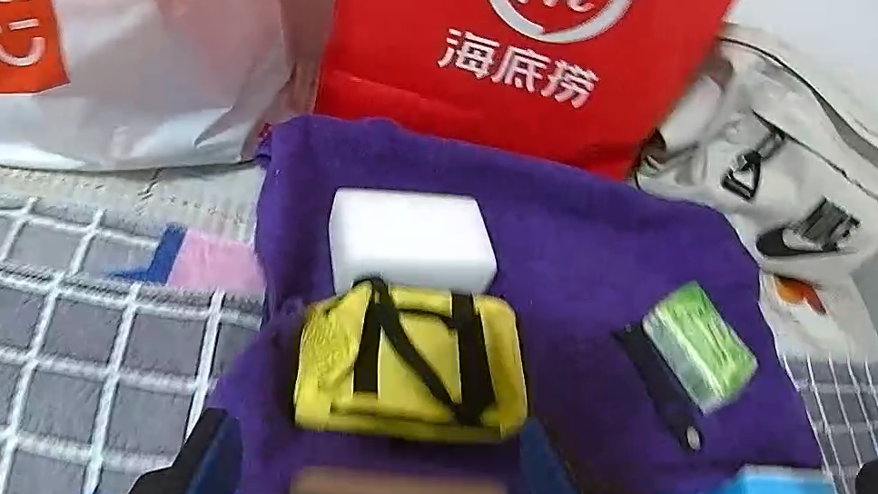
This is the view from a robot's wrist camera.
1. which direction does the yellow mini duffel need to be dragged to reach the purple towel near (591, 274), right or left?
right
2. From the camera's view, to reach the purple towel near (591, 274), which way must the white sponge block near (414, 238) travel horizontally?
right
3. On screen, must the white sponge block near (414, 238) move down or up to reach the yellow mini duffel?
down
